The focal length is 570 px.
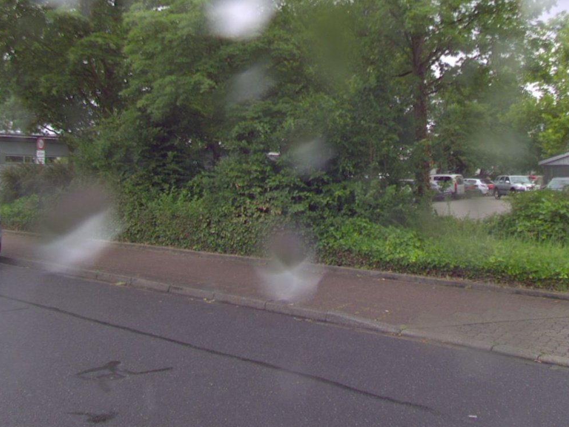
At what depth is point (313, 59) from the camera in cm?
1305

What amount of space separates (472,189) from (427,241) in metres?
34.3

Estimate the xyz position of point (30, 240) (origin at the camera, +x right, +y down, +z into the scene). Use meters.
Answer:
(-6.86, 0.69, 15.64)

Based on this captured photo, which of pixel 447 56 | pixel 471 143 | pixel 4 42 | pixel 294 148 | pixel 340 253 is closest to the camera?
pixel 340 253

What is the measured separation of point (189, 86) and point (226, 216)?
2783mm

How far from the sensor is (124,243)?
537 inches

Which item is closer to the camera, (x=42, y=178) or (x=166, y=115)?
(x=166, y=115)

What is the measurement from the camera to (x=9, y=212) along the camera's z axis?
57.9 feet

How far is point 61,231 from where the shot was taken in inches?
608

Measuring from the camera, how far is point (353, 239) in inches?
381

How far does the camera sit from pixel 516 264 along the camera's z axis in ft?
25.8

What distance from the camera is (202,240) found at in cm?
1182

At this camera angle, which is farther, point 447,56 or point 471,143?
point 471,143

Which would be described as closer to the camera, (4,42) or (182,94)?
(182,94)

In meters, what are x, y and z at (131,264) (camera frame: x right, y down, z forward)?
(-2.92, 0.94, 11.04)

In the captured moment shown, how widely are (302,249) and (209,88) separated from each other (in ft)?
13.1

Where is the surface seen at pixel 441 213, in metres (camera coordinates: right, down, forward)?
(3.15, -0.01, 11.60)

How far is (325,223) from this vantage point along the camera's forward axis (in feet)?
33.5

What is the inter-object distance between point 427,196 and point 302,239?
2.40 metres

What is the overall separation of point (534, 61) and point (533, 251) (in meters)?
4.53

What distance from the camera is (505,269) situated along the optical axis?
7.92 meters

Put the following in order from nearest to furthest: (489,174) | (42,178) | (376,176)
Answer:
(376,176) → (42,178) → (489,174)

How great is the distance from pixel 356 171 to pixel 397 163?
3.05 ft
